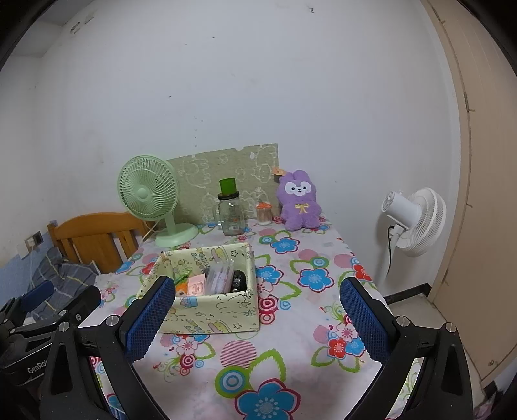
Depth reading at the purple plush bunny in centimetres?
63.6 cm

Depth reading at the white floor fan in centimetres?
58.1 cm

Depth reading at the pale yellow fabric box in centimetres?
33.0 cm

